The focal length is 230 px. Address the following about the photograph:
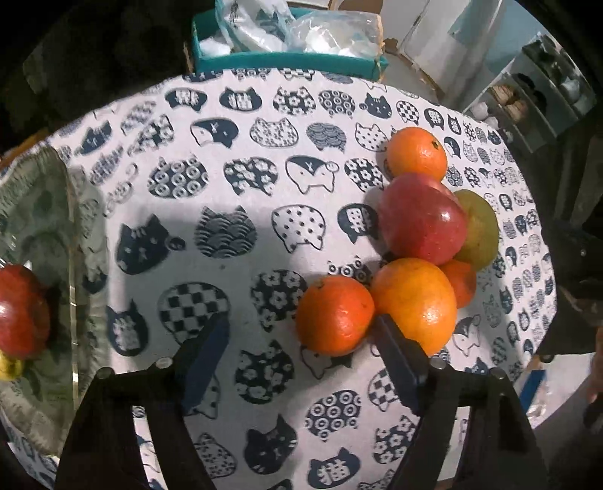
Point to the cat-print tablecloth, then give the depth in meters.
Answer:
(234,211), 0.144 meters

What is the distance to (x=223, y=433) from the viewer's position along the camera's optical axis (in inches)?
3.79

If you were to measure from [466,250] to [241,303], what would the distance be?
0.181 metres

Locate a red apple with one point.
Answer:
[23,309]

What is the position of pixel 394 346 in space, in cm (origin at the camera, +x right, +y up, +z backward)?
(3.9, -3.9, -8.6)

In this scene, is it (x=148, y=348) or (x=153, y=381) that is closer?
(x=153, y=381)

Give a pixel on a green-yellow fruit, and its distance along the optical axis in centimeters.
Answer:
(481, 230), 15.0 centimeters

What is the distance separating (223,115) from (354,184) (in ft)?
0.419

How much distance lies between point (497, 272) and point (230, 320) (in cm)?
31.0

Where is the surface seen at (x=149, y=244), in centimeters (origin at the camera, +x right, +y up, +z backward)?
(-8.9, 0.6, -11.6)

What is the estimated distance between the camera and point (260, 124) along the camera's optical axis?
17.3cm

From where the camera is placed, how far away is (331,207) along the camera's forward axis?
0.175 m

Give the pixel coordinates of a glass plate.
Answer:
(38,226)

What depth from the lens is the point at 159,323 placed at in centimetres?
10.8

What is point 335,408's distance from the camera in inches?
5.07

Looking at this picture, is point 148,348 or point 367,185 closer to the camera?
point 148,348

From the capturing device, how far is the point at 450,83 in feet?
2.838

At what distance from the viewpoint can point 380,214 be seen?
15.4cm

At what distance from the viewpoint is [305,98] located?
18.9 cm

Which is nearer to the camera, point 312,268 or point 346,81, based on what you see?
point 312,268

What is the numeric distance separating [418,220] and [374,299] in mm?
56

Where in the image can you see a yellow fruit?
(9, 368)
